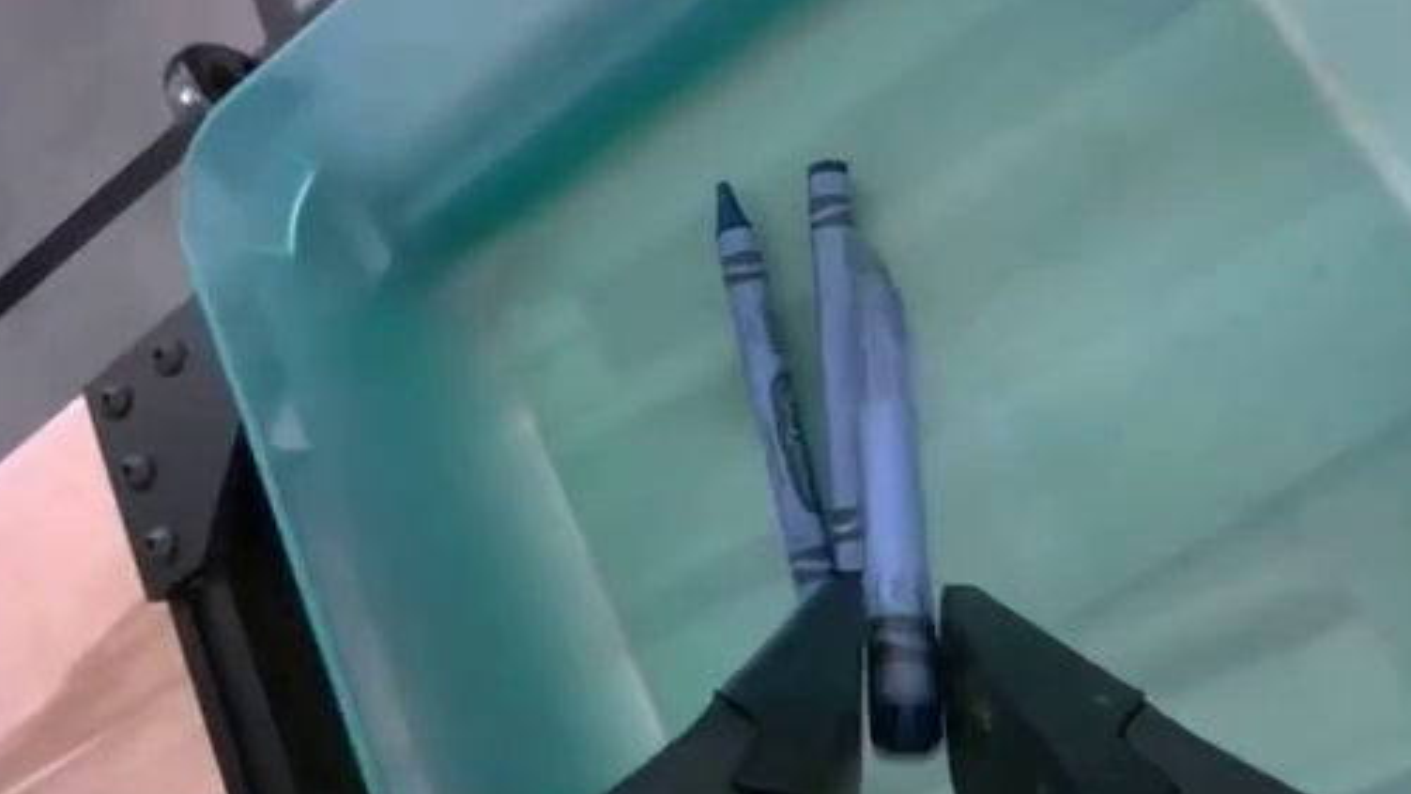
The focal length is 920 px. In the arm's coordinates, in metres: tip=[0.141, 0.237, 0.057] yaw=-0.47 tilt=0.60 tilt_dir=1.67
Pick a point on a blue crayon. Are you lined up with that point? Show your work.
Blue crayon: at (739, 243)
Spot straight below the gripper: (995, 614)
Gap right in the picture ≈ -0.047 m
Gap up in the picture ≈ 0.074 m
Picture right, in the arm's axes = (cos(yaw), sin(yaw)) = (cos(-0.47), sin(-0.47)) = (0.892, -0.453)
Picture up, in the arm's axes = (-sin(yaw), cos(yaw)) = (0.453, 0.892)
Move = gap right * picture right + gap up * picture up = -0.047 * (0.892, -0.453) + 0.074 * (0.453, 0.892) = (-0.008, 0.087) m
Target = tip + move = (0.141, 0.237) + (-0.008, 0.087) = (0.133, 0.324) m
Distance to move = sqrt((-0.008)^2 + 0.087^2) = 0.087 m
Lined up (within 0.02 m)? 0.087 >= 0.02, so no
